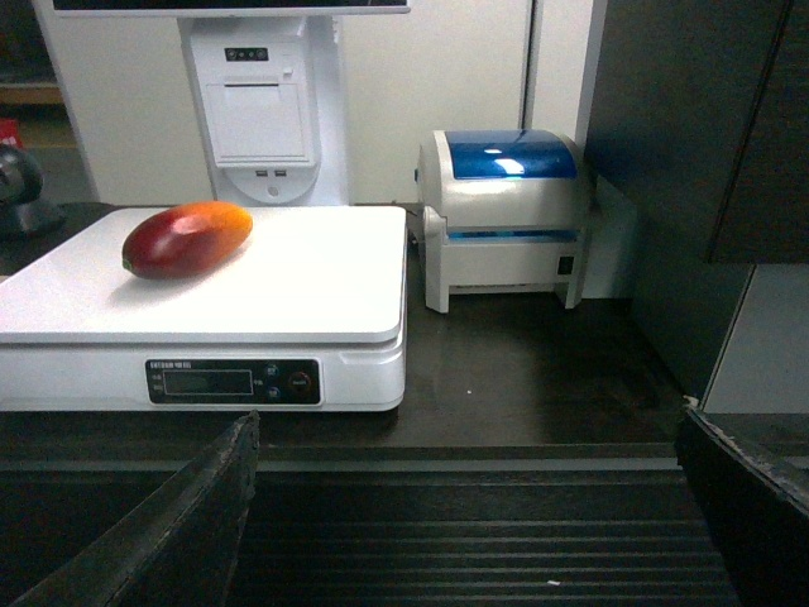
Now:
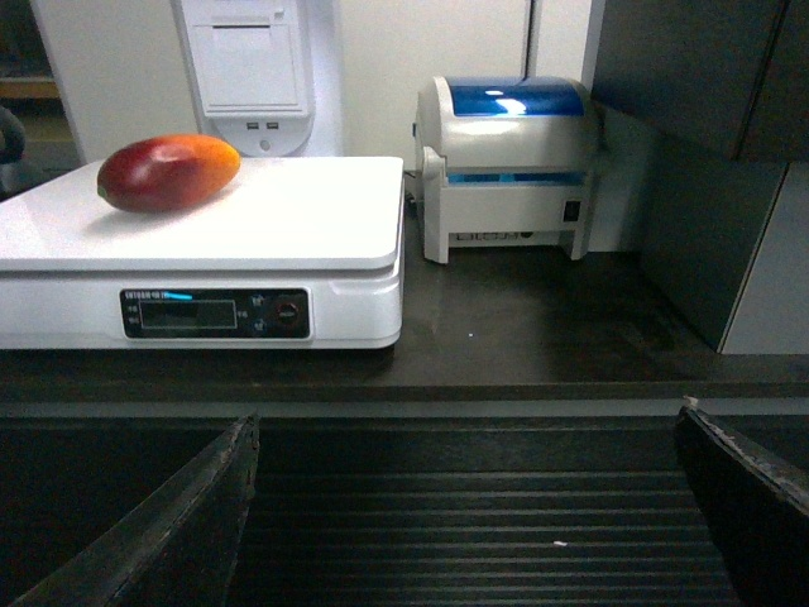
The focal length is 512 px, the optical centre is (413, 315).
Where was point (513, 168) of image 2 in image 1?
[511, 227]
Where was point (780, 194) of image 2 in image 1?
[753, 278]
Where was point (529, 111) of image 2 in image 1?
[525, 173]
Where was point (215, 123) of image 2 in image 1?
[226, 171]
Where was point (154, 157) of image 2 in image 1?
[175, 230]
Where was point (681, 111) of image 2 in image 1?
[663, 202]
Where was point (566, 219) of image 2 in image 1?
[561, 272]
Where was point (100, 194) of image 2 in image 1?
[125, 266]
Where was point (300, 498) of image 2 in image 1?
[310, 545]
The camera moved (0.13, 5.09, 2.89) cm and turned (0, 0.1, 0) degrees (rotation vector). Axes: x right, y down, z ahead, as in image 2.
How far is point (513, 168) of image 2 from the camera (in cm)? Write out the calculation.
Match in image 1: (511, 227)
Lens distortion: small
With the camera's turn undone = (511, 227) rotated by (0, -0.1, 0) degrees = (510, 227)
Parallax in y = 227 − 168 = 59 px
Pixels from centre = 227 − 315 = -88 px
Depth = (focal length × move down − pixels from centre × move ahead) ÷ parallax = (512 × 5.09 − (-88) × 2.89) ÷ 59 = (2606.08 − (-254.32)) ÷ 59 = 2860.4 ÷ 59 = 48.5 cm
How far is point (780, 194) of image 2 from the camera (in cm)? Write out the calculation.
Match in image 1: (753, 278)
Lens distortion: small
With the camera's turn undone = (753, 278) rotated by (0, -0.1, 0) degrees = (752, 278)
Parallax in y = 278 − 194 = 84 px
Pixels from centre = 278 − 315 = -37 px
Depth = (focal length × move down − pixels from centre × move ahead) ÷ parallax = (512 × 5.09 − (-37) × 2.89) ÷ 84 = (2606.08 − (-106.93)) ÷ 84 = 2713.01 ÷ 84 = 32.3 cm
